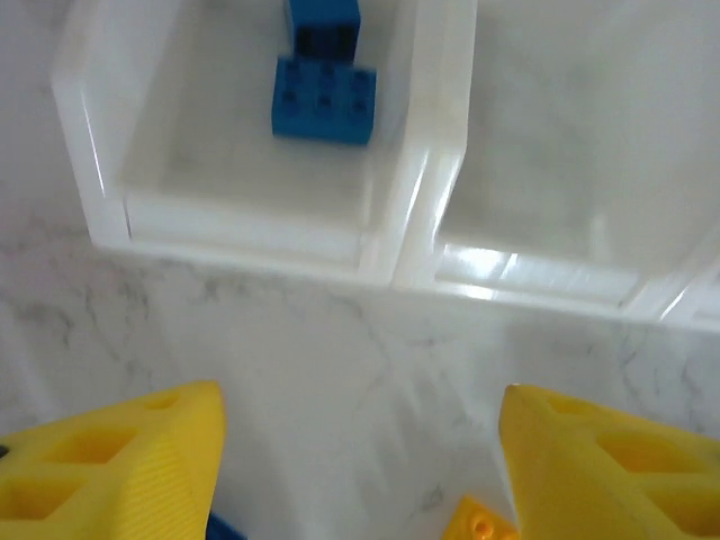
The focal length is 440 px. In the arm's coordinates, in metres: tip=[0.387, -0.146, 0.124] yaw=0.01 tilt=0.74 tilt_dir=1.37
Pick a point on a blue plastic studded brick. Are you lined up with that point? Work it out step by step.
Blue plastic studded brick: at (323, 27)
Where the gripper would land, going straight down: (318, 381)
Gap right in the picture: about -0.006 m
Gap up in the picture: about 0.159 m
Picture right, in the arm's axes = (cos(yaw), sin(yaw)) = (cos(0.01), sin(0.01)) = (1.000, 0.010)
Picture up, in the arm's axes = (-sin(yaw), cos(yaw)) = (-0.010, 1.000)
Move = gap right * picture right + gap up * picture up = -0.006 * (1.000, 0.010) + 0.159 * (-0.010, 1.000) = (-0.008, 0.159) m
Goal = tip + move = (0.387, -0.146) + (-0.008, 0.159) = (0.379, 0.013) m
Distance to move = sqrt((-0.008)^2 + 0.159^2) = 0.159 m
Lined up (within 0.02 m)? 0.159 >= 0.02, so no
